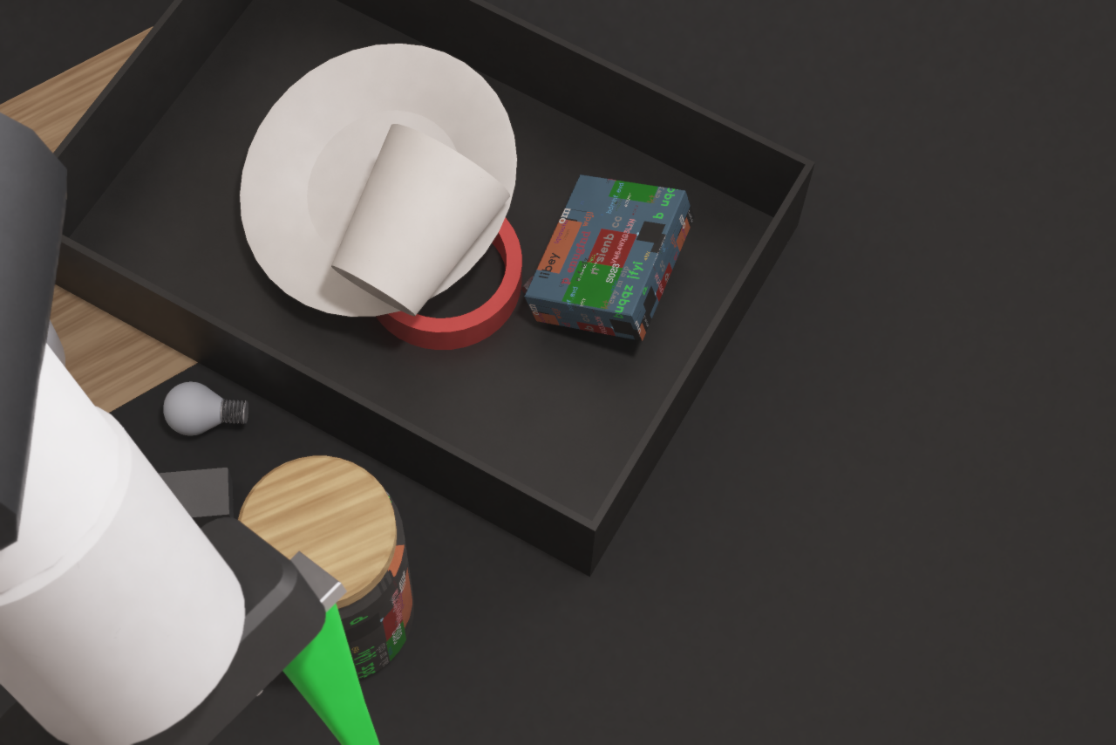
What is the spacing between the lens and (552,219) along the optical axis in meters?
1.179

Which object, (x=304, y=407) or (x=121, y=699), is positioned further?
(x=304, y=407)

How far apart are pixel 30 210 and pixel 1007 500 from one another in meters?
0.748

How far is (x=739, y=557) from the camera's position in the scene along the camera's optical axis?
109.5cm

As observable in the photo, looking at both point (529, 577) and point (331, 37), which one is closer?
point (529, 577)

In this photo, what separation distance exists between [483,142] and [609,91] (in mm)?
89

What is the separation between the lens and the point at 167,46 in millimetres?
1165

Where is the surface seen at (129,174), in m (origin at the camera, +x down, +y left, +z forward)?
(-0.121, 0.262, 1.186)

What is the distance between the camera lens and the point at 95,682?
542 millimetres

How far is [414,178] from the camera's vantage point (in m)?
1.048

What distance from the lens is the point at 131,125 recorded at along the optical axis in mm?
1170

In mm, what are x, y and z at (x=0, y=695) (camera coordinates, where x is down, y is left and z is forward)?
(175, 303, 1053)

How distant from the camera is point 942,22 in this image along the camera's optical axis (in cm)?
124.9

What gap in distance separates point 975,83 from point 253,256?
0.467m

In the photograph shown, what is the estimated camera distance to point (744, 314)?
1153 millimetres

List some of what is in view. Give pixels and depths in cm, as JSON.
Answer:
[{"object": "plate", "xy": [339, 152], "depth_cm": 115.7}, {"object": "bulb", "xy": [200, 409], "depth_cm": 109.6}]

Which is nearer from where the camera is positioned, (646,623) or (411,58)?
(646,623)

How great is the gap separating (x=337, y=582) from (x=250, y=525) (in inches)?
13.39
